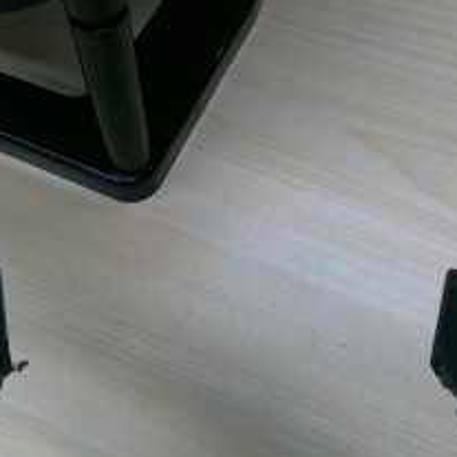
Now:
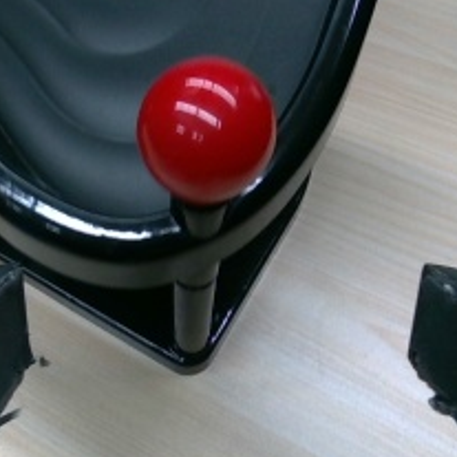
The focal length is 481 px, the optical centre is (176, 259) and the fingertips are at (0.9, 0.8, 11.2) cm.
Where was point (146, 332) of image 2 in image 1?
[77, 155]
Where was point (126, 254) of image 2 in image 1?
out of view
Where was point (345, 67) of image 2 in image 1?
out of view
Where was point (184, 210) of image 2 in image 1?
out of view
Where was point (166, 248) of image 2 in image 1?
out of view
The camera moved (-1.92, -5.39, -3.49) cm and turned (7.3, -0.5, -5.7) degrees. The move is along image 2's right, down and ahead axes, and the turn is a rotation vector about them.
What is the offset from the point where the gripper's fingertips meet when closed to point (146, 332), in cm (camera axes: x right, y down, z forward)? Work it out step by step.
In image 1: (77, 155)
Lens distortion: small
Corrected for the turn = (77, 155) rotated by (-7.3, 0.5, 5.7) degrees = (91, 209)
Parallax in y = 209 - 332 = -123 px
Pixels from centre = 209 - 259 = -50 px
Depth = (focal length · move down - pixels from centre · move ahead) / parallax = (481 · (-5.39) - (-50) · (-3.49)) / (-123) = (-2592.59 - 174.5) / (-123) = -2767.09 / (-123) = 22.5 cm
Right of the camera = (x - centre x) · depth / focal length = (146 - 176) · 22.5 / 481 = -1.4 cm
Down from the camera = (y - centre y) · depth / focal length = (332 - 259) · 22.5 / 481 = 3.4 cm
From the fingertips = (right, down, depth) - fingertips = (-1.4, 3.4, 22.5) - (0.9, 0.8, 11.2) = (-2.3, 2.6, 11.3) cm
Is that point where the fingertips would close? no
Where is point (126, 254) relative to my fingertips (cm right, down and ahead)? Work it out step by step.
In image 1: out of view, so can't triangulate
Depth ≈ 13.2 cm
Right of the camera = (x - centre x) · depth / focal length = (126 - 176) · 13.2 / 481 = -1.4 cm
Down from the camera = (y - centre y) · depth / focal length = (254 - 259) · 13.2 / 481 = -0.1 cm
From the fingertips = (right, down, depth) - fingertips = (-1.4, -0.1, 13.2) - (0.9, 0.8, 11.2) = (-2.3, -0.9, 2.0) cm
Is that point where the fingertips would close? no
